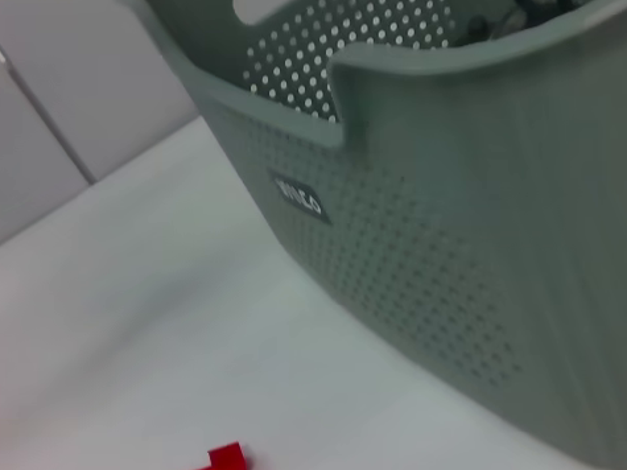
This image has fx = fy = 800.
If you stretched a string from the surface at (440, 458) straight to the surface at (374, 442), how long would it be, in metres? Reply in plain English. Between the surface at (440, 458) and the surface at (374, 442), the distance is 0.037 m.
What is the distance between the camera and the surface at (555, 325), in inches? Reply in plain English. Along the camera's viewing axis, the surface at (555, 325) is 9.7 in out.
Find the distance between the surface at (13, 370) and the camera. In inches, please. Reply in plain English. The distance between the lens and the surface at (13, 370) is 22.7 in.
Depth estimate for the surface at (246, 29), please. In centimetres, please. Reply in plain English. The range from the camera to the surface at (246, 29) is 50.2 cm.
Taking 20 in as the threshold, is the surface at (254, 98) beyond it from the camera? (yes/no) no
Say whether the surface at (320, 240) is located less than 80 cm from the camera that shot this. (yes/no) yes
